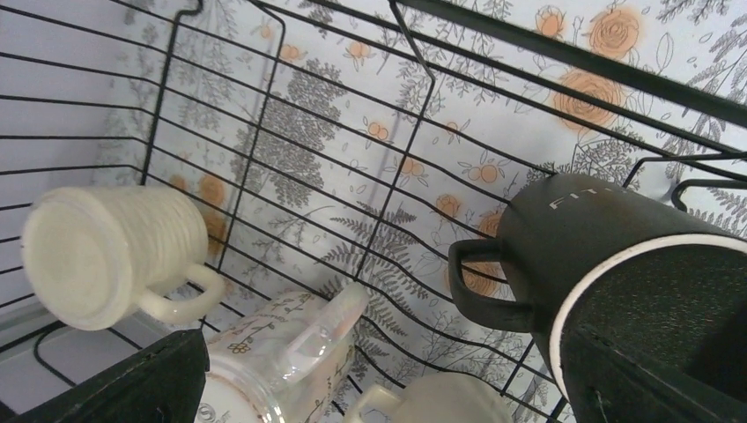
If the camera image were flipped horizontally, on which side of the black mug near (621, 266) would the cream ribbed mug near (115, 240) appear, left or right?
a. right
b. left
a. right
If this photo were rotated a quarter turn clockwise, would the cream ribbed mug near (115, 240) end up below or above the black mug near (621, 266)?
a. above
b. below
a. above
